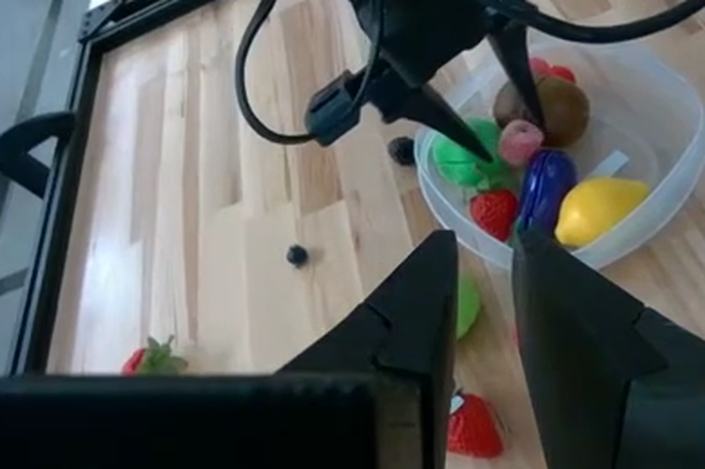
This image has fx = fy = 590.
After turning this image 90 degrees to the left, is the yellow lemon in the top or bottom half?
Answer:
top
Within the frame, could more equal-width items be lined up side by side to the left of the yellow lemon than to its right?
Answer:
yes
